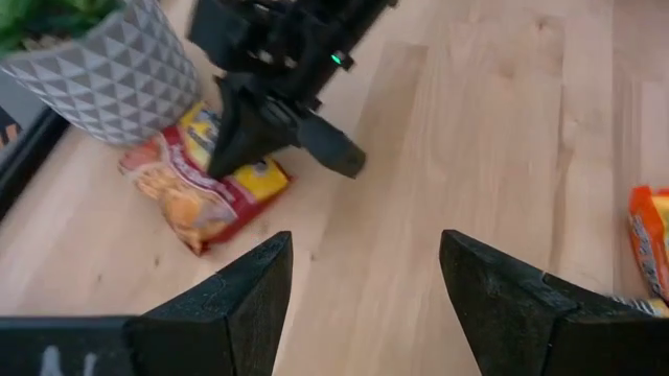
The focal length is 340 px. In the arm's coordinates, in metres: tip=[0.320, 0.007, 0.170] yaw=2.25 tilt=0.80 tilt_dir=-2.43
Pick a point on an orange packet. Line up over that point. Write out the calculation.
Orange packet: pixel (649, 203)
Going straight down, the gripper lands at: (358, 313)
Error right in the image ≈ 0.225 m
Error up in the image ≈ 0.073 m
Image right, in the arm's axes = (cos(yaw), sin(yaw)) = (cos(2.25), sin(2.25)) = (-0.628, 0.778)
Image up, in the arm's axes = (-sin(yaw), cos(yaw)) = (-0.778, -0.628)
Move = error right × image right + error up × image up = 0.225 × (-0.628, 0.778) + 0.073 × (-0.778, -0.628) = (-0.198, 0.129) m
Goal = tip + move = (0.320, 0.007) + (-0.198, 0.129) = (0.122, 0.136) m
Distance to move = √((-0.198)² + 0.129²) = 0.236 m
Lined up before the move (within 0.02 m)? 0.236 ≥ 0.02, so no
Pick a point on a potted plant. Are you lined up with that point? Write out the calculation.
Potted plant: pixel (91, 51)
Going straight down, the gripper lands at: (358, 313)
Error right in the image ≈ -0.189 m
Error up in the image ≈ 0.164 m
Image right, in the arm's axes = (cos(yaw), sin(yaw)) = (cos(2.25), sin(2.25)) = (-0.628, 0.778)
Image up, in the arm's axes = (-sin(yaw), cos(yaw)) = (-0.778, -0.628)
Move = error right × image right + error up × image up = -0.189 × (-0.628, 0.778) + 0.164 × (-0.778, -0.628) = (-0.009, -0.250) m
Goal = tip + move = (0.320, 0.007) + (-0.009, -0.250) = (0.311, -0.243) m
Distance to move = √((-0.009)² + (-0.250)²) = 0.250 m
Lined up (within 0.02 m)? 0.250 ≥ 0.02, so no
